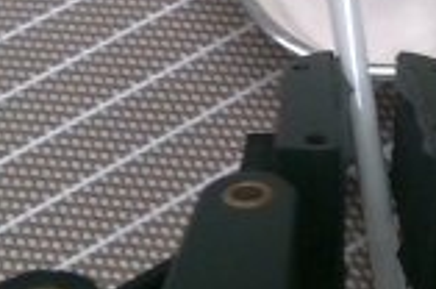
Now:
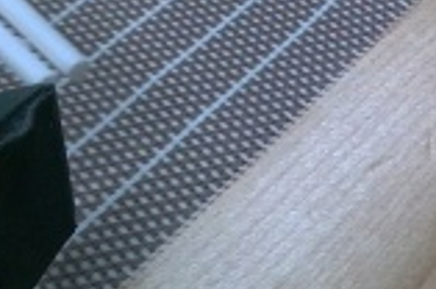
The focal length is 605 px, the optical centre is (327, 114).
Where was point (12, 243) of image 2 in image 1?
on the gripper
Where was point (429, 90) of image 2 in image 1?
out of view
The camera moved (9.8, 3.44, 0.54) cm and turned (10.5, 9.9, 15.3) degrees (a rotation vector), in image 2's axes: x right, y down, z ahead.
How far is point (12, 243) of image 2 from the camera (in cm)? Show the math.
Same point in image 1: it moves with the camera, so can't triangulate
Depth ≈ 7.2 cm
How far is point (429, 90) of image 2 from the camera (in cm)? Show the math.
Same point in image 1: out of view, so can't triangulate
Depth ≈ 11.9 cm
